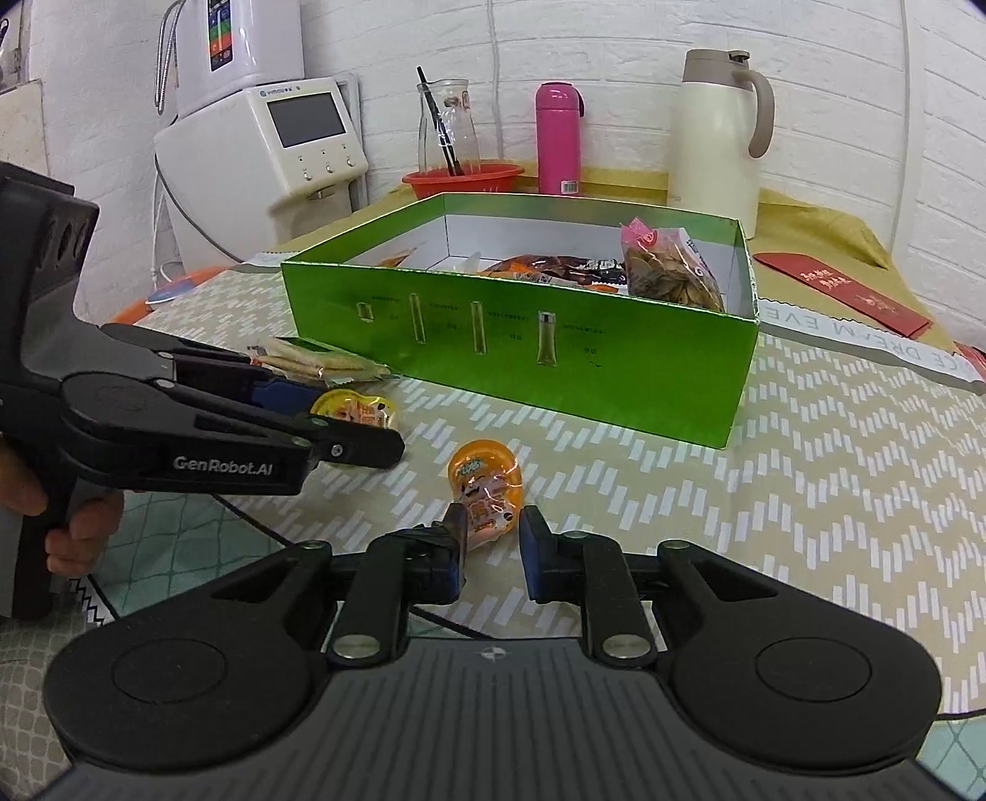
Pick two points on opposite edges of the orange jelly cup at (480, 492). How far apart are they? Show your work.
Physical size ≈ 2.4 cm
Opposite edges: (453, 500), (522, 481)
Size in the image = √((522 - 453)² + (500 - 481)²) = 72 px
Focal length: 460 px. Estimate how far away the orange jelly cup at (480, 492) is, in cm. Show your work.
Distance = focal length × physical size / size in the image = 460 × 2.4 / 72 = 15.3 cm
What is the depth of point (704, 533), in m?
0.166
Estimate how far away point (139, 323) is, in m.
0.417
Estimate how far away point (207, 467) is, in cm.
11.1
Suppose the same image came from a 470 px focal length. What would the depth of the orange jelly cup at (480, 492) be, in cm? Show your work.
Distance = focal length × physical size / size in the image = 470 × 2.4 / 72 = 15.7 cm
